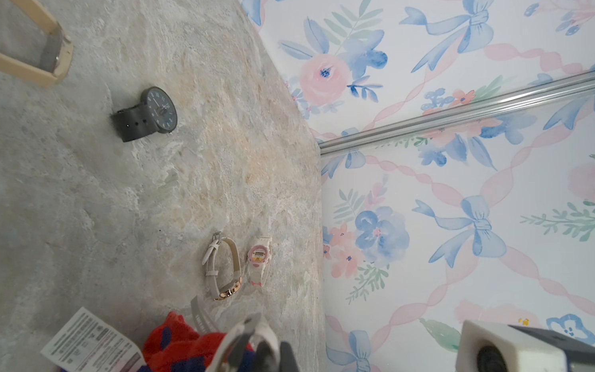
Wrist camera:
less depth (the spot at 218,79 vs the spot at 315,26) - the spot at 218,79
sensor-to-spot at 3,349 distance - 12.7 cm
viewer distance to the spot at 237,296 - 33.1 cm
the spot at 541,160 distance from lens - 65.2 cm
